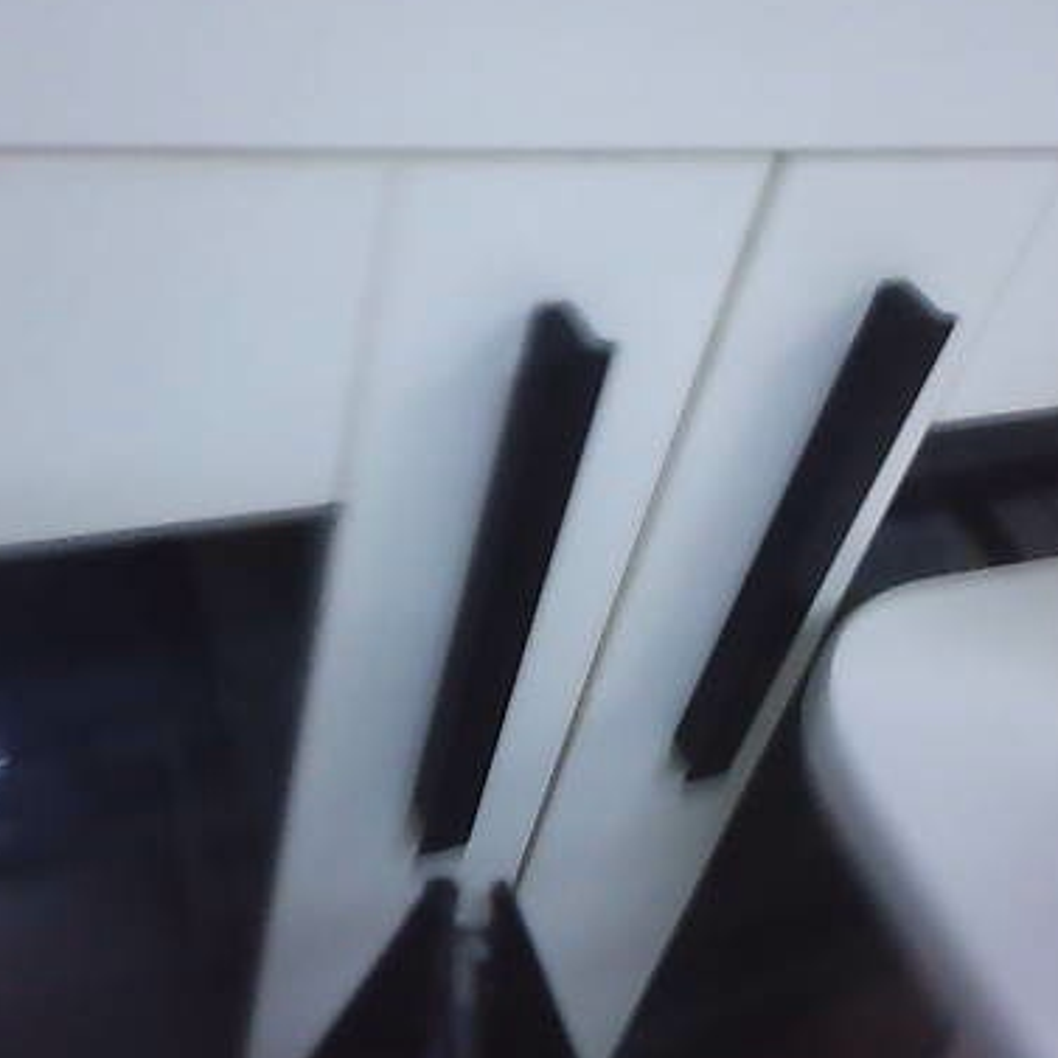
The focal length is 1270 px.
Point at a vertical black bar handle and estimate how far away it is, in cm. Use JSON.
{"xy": [565, 360], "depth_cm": 21.6}
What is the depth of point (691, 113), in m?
0.220
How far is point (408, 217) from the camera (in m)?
0.210
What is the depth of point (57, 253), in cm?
19.0
